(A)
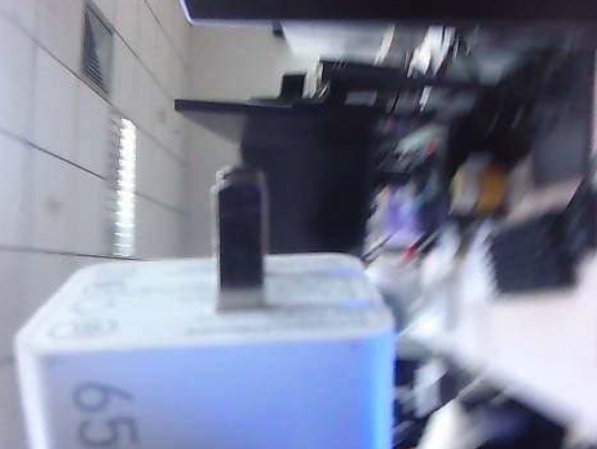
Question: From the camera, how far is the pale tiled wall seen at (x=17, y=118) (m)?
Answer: roughly 2.9 m

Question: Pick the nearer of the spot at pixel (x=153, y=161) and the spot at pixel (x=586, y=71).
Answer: the spot at pixel (x=586, y=71)

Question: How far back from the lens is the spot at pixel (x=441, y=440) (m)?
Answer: roughly 1.8 m

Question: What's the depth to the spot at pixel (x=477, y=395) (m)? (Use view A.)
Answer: roughly 1.9 m

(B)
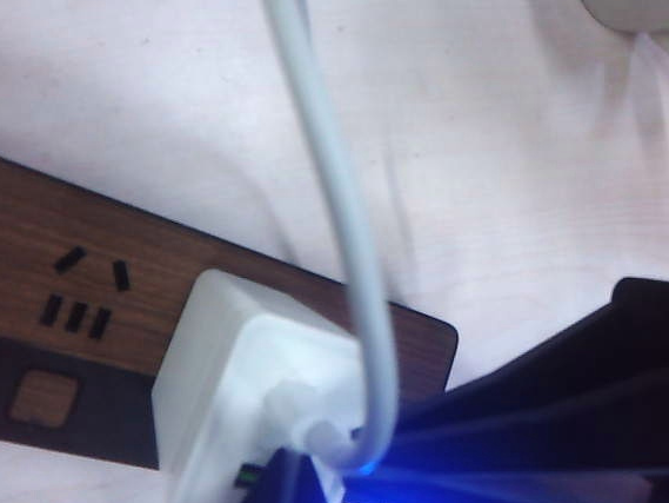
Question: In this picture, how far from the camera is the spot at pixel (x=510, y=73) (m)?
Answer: roughly 0.2 m

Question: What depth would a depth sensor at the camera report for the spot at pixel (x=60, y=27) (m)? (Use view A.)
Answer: roughly 3.3 m

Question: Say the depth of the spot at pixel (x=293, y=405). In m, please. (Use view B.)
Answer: roughly 0.1 m

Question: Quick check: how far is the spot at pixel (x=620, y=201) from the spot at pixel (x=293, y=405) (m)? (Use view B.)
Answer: roughly 0.2 m

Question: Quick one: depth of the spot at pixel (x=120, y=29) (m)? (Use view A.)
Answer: roughly 4.1 m

